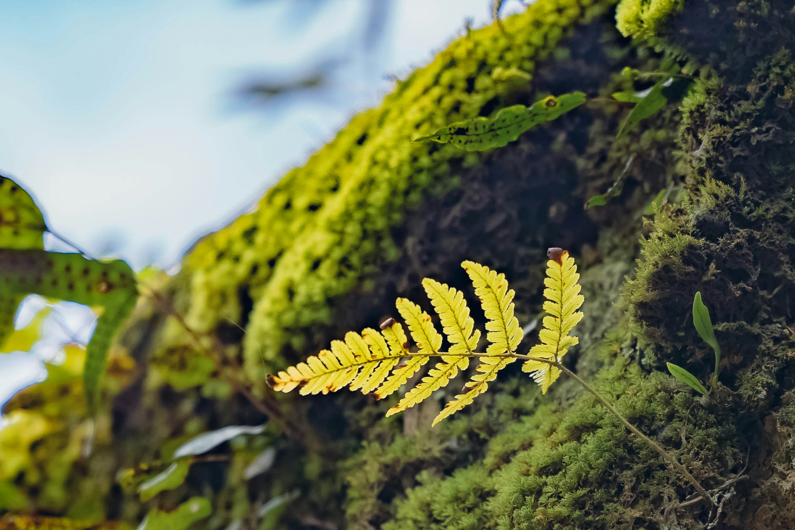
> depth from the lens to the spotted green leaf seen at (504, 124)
22.4 cm
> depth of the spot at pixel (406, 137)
29.5 cm
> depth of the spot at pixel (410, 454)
27.1 cm
